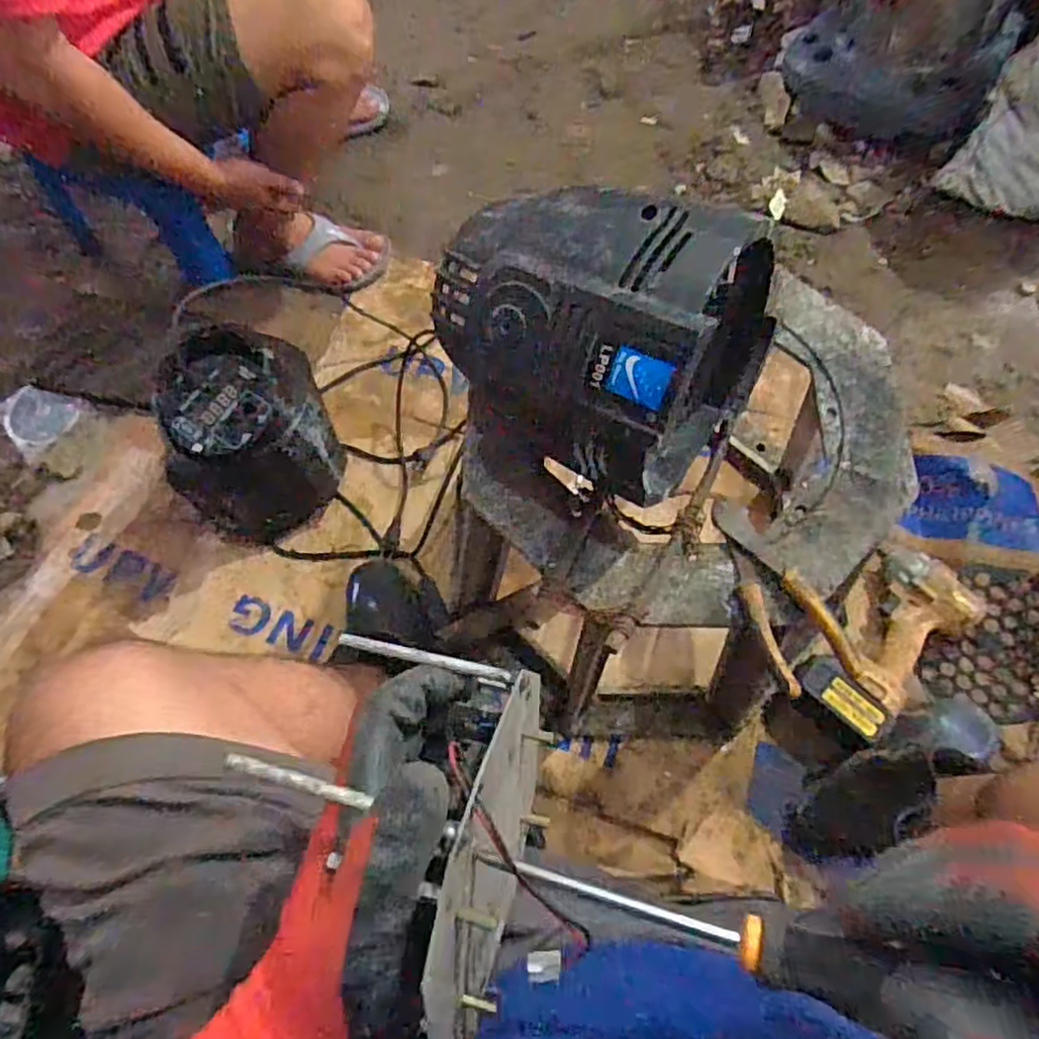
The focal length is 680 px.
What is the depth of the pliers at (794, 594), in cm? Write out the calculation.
Edges: (740, 506), (852, 681)
True size across the view ~ 16.5 cm
Size in pixels = sqrt((852 - 740)**2 + (681 - 506)**2) = 208 px
Depth = focal length * true size / size in pixels = 680 * 16.5 / 208 = 53.9 cm
